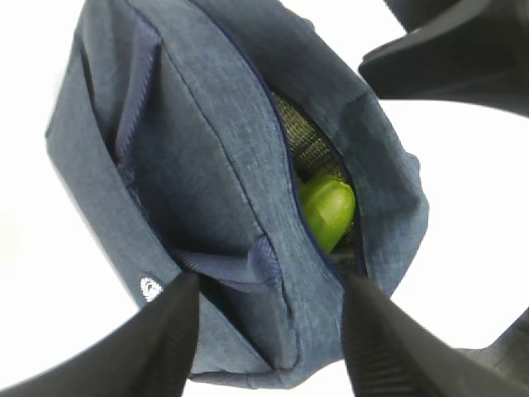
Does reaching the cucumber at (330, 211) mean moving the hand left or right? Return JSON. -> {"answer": "right"}
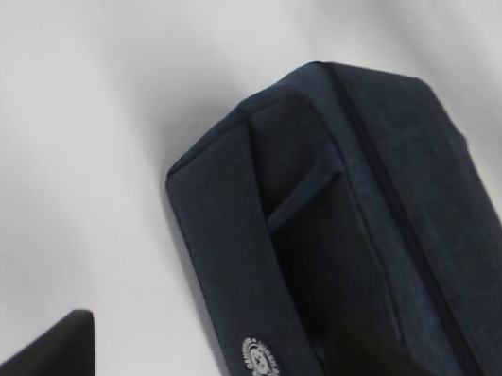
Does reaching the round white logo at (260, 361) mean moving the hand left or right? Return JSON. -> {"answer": "right"}
